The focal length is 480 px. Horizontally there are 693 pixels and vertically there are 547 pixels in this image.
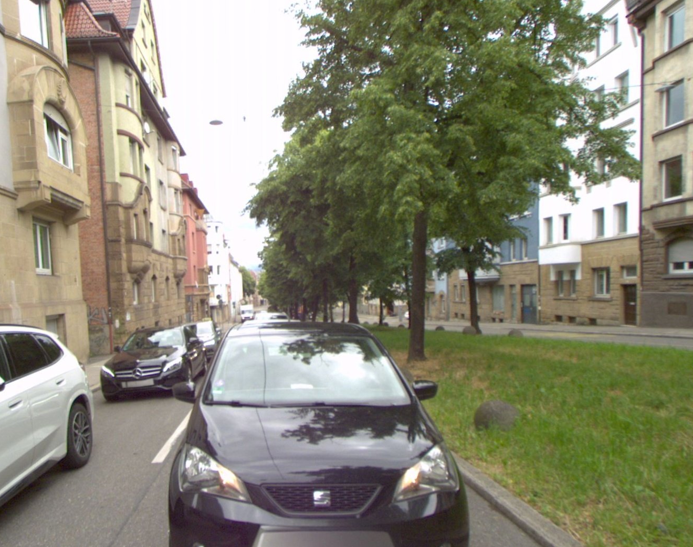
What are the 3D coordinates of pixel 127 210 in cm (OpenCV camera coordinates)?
(-1061, -307, 2151)

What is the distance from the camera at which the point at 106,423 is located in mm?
7242

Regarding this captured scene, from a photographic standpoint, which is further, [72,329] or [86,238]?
[86,238]

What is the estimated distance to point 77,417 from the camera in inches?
191

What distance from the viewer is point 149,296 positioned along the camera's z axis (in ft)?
83.1

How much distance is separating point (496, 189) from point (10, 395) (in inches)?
300

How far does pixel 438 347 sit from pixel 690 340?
1139 cm

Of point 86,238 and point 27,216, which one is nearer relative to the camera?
point 27,216

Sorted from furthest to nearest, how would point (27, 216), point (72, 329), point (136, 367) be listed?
point (72, 329), point (27, 216), point (136, 367)

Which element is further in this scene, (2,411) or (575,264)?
(575,264)

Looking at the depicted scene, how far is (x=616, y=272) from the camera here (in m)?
28.3

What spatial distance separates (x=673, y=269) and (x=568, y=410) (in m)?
22.0

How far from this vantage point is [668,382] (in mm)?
8558

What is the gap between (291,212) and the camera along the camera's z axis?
52.5 feet

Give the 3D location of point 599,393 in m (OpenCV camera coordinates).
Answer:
(3.40, 1.73, 7.46)

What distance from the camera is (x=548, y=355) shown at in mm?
12349

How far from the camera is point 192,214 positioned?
46.1m

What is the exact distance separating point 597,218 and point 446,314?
22.8 m

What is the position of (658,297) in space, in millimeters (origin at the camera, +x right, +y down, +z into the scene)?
(13872, 1292, 25598)

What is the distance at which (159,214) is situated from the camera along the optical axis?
29640 millimetres

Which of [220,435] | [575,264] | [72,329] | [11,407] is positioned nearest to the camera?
[220,435]

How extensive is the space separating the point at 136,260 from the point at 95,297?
261 cm

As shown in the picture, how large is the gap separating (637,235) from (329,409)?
26865 millimetres
